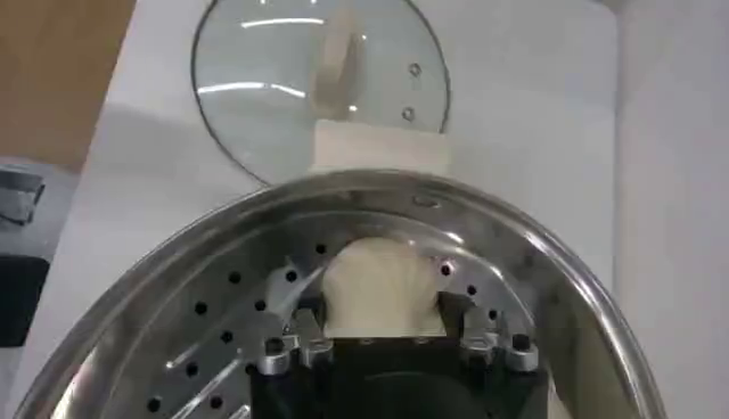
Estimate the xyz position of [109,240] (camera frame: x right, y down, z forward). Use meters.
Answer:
(-0.242, 0.024, 0.345)

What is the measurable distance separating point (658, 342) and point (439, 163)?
371mm

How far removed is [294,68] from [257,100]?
0.056 meters

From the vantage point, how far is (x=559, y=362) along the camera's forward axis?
0.725 feet

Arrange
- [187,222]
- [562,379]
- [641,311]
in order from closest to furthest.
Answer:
[562,379], [187,222], [641,311]

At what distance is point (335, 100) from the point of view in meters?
0.381

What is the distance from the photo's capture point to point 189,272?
206 millimetres

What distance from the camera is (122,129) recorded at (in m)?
0.367

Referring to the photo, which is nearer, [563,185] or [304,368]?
[304,368]

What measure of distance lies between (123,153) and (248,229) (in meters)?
0.238

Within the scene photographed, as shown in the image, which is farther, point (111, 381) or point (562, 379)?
point (562, 379)

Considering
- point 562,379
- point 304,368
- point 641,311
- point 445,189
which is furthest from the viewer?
point 641,311

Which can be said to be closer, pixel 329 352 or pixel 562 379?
pixel 329 352

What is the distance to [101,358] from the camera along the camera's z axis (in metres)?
0.176

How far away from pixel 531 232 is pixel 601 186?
35.6cm

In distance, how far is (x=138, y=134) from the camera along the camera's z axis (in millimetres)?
369

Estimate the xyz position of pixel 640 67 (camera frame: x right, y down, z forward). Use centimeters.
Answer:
(35.9, -19.3, 48.1)

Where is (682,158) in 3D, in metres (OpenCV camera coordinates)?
(0.350, -0.062, 0.407)

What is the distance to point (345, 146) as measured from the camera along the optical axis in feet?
0.648

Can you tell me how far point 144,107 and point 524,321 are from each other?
39.7cm

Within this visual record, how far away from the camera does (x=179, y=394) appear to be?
20.3 cm

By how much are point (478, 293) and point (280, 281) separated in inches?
4.88

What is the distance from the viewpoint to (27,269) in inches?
27.76
